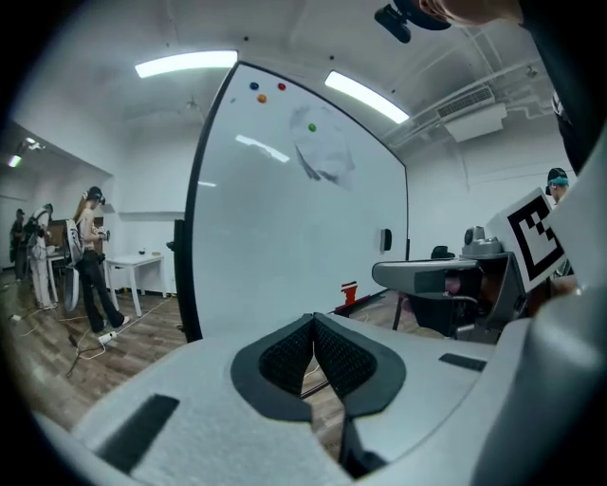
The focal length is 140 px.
1. Of pixel (342, 131) and pixel (432, 233), which sits deeper in the scene?
pixel (432, 233)
2. Please give distance of pixel (404, 259) from pixel (218, 148). I need it in centimeters.
120.4
3. What depth would a depth sensor at the camera report for pixel (218, 148) (centimeters)?
29.0
4. Which one is farther, camera-wise: pixel (226, 248) or pixel (404, 259)?
pixel (404, 259)
5. How far off is pixel (419, 233) from pixel (226, 248) (centimeters)?
323.0
6. Give me the depth of pixel (419, 233). I need it in centimeters.
243.9
7. What's the camera depth reading for pixel (307, 121) (centimeters)?
42.5
8. Please give distance of pixel (342, 131) from pixel (307, 121). I need it in centimeters.
19.6
